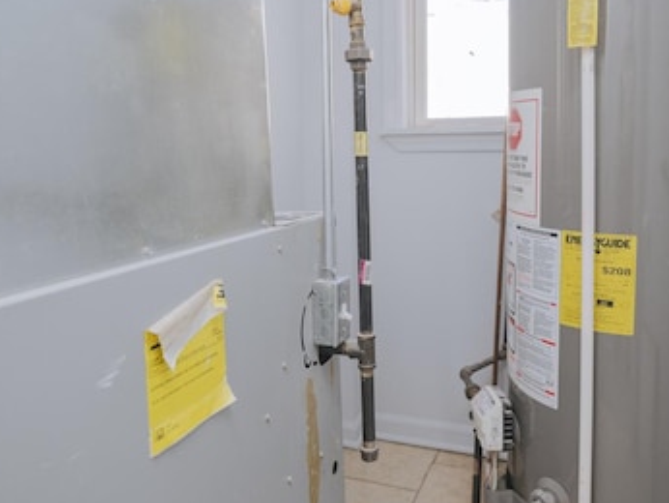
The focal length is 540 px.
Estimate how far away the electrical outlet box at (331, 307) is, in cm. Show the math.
Edge pixels: (330, 276), (333, 348)
Actual span ≈ 11.2 cm
Span in pixels = √((333 − 330)² + (348 − 276)²) = 72 px
Distance from the camera = focal length × actual span / span in pixels = 540 × 11.2 / 72 = 84.0 cm
